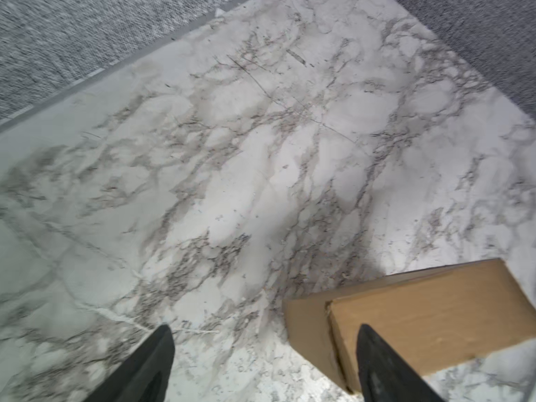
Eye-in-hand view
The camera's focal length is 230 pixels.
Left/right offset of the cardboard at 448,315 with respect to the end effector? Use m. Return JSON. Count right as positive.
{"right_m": 0.124}
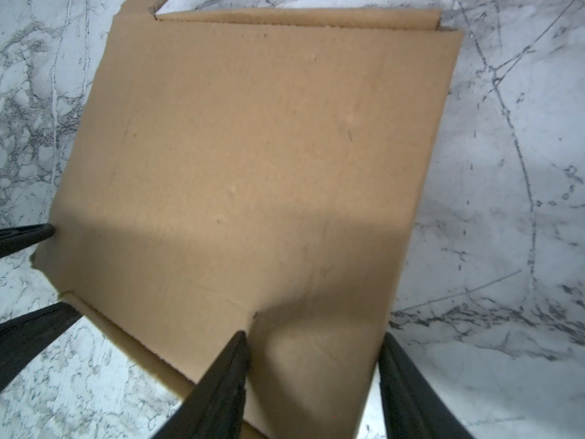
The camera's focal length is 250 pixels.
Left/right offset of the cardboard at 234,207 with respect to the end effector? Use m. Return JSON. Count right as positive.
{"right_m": -0.036}
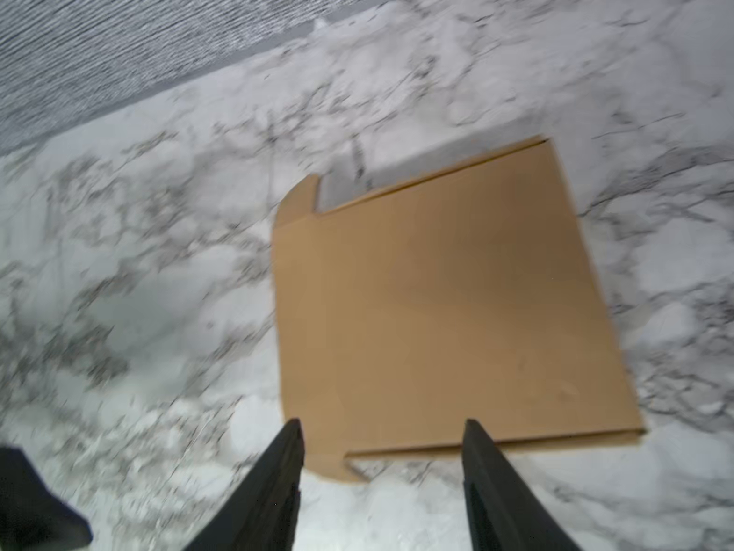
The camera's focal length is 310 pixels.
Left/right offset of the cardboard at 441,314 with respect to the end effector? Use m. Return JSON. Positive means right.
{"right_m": 0.031}
